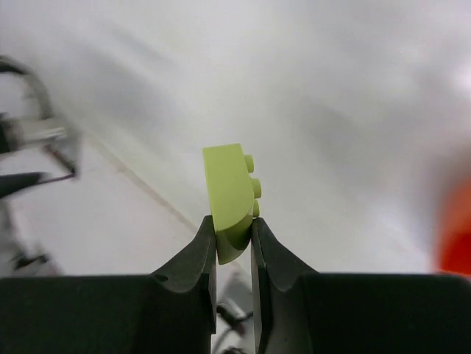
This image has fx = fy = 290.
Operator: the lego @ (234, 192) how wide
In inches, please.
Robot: 0.8 in wide.
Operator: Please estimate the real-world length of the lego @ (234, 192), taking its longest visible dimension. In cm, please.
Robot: Looks like 5.2 cm.
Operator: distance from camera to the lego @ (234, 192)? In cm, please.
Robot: I'd estimate 13.4 cm.
